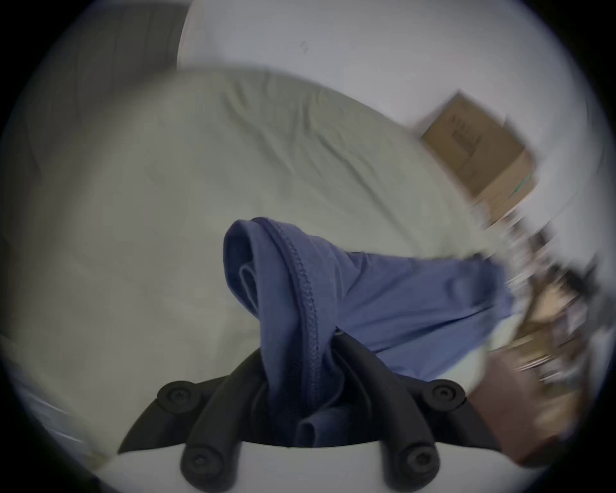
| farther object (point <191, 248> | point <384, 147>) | point <384, 147> |
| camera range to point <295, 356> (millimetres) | 69 |
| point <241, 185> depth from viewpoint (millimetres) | 191 |
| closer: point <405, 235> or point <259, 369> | point <259, 369> |
